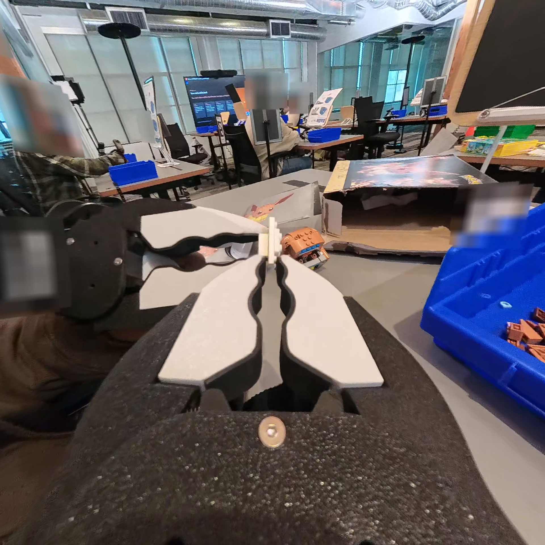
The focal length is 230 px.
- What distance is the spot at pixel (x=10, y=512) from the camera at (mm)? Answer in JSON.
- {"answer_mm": 145}
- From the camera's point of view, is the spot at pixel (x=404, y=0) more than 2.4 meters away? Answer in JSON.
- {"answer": true}
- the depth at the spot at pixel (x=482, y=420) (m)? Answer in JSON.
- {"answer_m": 0.169}
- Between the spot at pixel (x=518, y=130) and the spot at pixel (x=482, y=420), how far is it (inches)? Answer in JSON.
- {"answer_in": 83.7}
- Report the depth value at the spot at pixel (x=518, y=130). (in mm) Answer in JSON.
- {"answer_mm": 1433}
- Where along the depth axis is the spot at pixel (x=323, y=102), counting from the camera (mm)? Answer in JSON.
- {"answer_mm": 2645}
